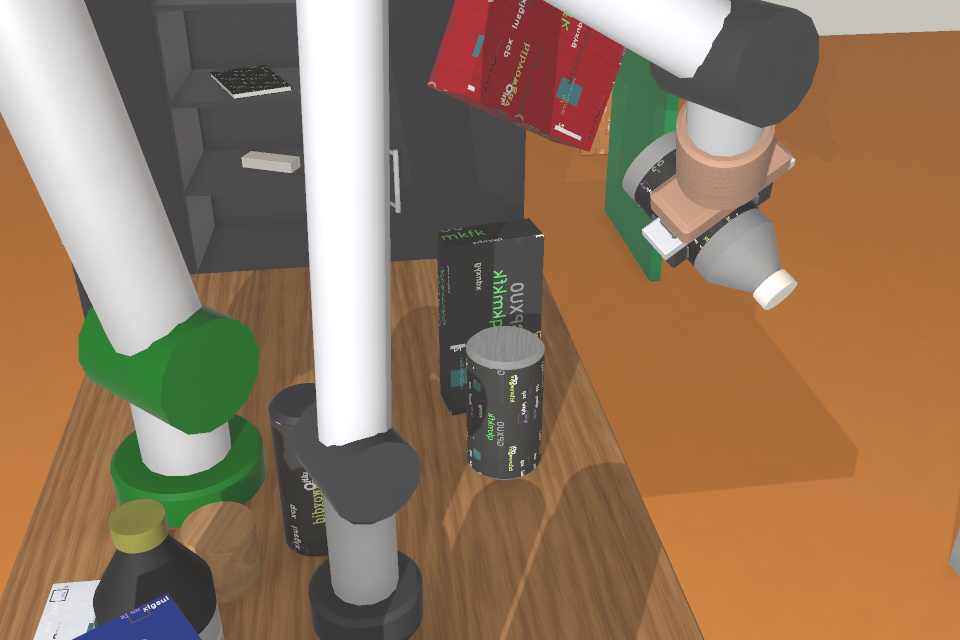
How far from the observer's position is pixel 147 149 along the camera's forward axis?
210.9cm

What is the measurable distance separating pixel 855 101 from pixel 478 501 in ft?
13.11

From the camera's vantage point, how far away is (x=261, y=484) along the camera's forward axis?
834mm

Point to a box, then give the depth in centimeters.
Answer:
(484, 291), 87.4 centimeters

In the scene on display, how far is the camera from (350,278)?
0.55 metres

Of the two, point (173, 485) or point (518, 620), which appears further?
point (173, 485)

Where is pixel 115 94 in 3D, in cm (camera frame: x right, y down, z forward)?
(-24.0, -14.9, 64.2)

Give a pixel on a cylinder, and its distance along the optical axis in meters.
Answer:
(226, 547), 0.700 meters

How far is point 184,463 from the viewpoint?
792mm

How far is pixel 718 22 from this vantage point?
0.50 meters

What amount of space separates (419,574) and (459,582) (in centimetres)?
5.0

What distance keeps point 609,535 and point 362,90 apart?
44.0 cm

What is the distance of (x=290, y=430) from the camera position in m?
0.70

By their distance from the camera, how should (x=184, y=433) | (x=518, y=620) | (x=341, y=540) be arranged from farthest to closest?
1. (x=184, y=433)
2. (x=518, y=620)
3. (x=341, y=540)

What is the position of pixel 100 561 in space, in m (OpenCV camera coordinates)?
(-0.297, 0.189, 0.761)

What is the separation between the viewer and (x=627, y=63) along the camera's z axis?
286.1cm

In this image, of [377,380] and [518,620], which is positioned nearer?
[377,380]

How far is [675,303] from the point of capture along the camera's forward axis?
8.838 ft

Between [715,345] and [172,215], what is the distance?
4.505 ft
